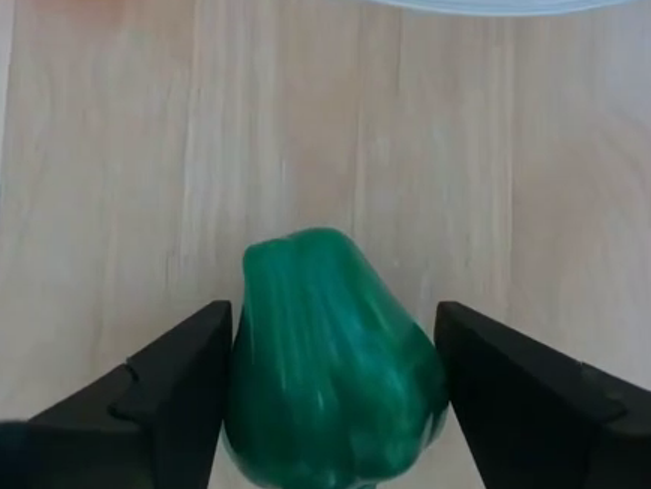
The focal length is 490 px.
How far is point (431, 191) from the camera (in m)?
0.14
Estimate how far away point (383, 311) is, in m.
0.10
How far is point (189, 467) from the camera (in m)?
0.08
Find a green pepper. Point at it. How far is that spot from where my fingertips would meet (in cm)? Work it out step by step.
Where the fingertips would meet: at (341, 328), depth ≈ 11.0 cm
Green pepper: at (338, 404), depth ≈ 8.6 cm
Forward = object depth − fingertip depth = 8.6 − 11.0 = -2.4 cm
Right of the fingertips ≈ -0.3 cm
Down from the fingertips ≈ 0.9 cm
Straight-line distance = √(forward² + right² + down²) = √((-2.4)² + (-0.3)² + 0.9²) = 2.6 cm
